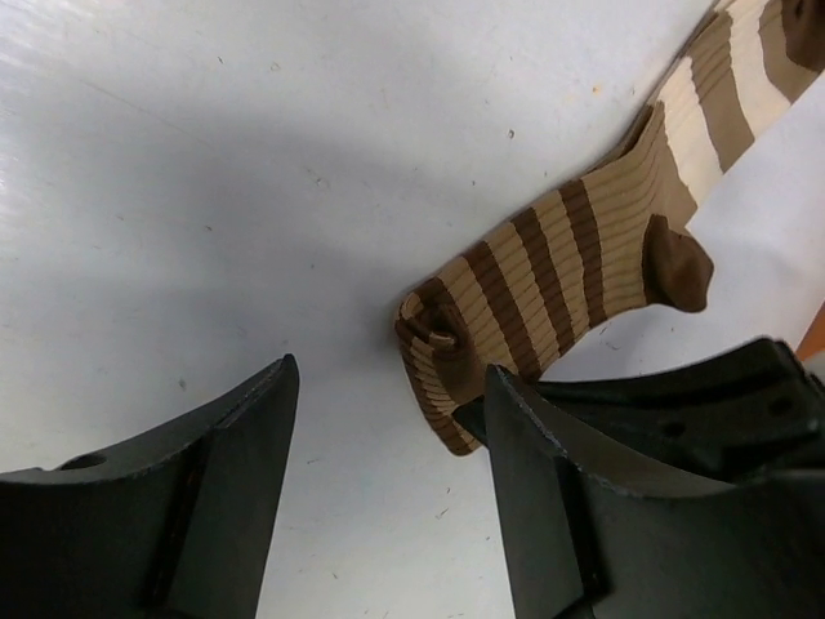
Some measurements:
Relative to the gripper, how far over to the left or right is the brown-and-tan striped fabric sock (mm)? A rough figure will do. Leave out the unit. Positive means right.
89
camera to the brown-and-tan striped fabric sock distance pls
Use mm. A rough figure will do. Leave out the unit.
224
